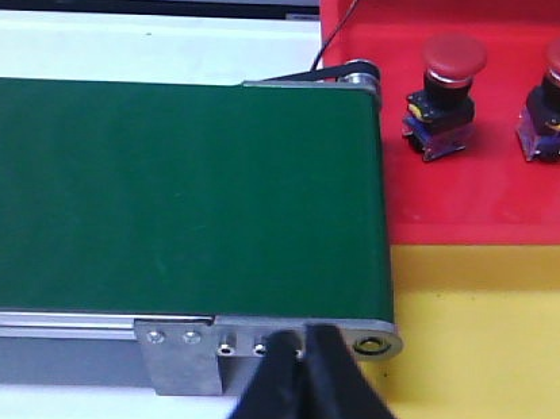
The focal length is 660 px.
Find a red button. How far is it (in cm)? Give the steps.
Position in the image: (455, 56)
Endpoints: (424, 57), (486, 57)
Size in pixels = 486 - 424 = 62 px
Actual size ≈ 3.5 cm
Depth = focal length · actual size / size in pixels = 660 · 3.5 / 62 = 37.3 cm
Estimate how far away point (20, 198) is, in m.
0.319
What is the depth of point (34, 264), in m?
0.295
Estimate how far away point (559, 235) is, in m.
0.355
